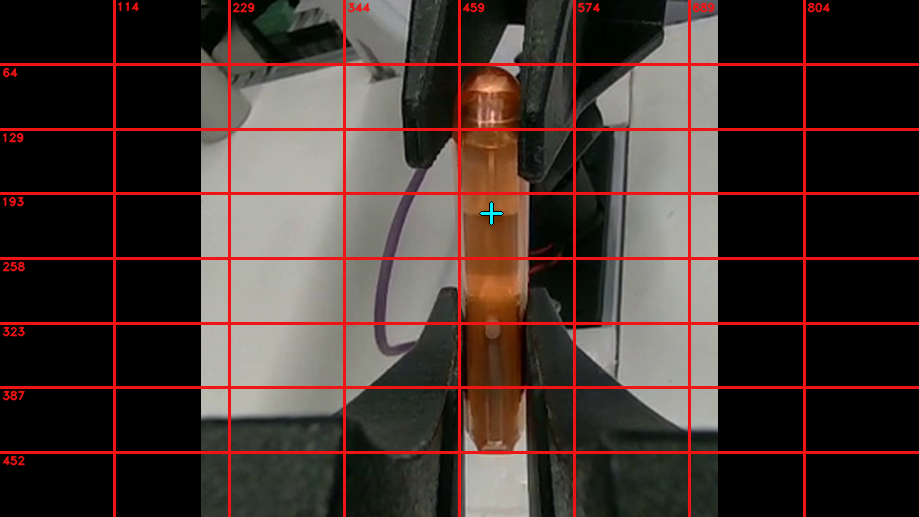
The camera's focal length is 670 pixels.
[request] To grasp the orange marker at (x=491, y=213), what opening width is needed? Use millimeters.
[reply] 12 millimetres.
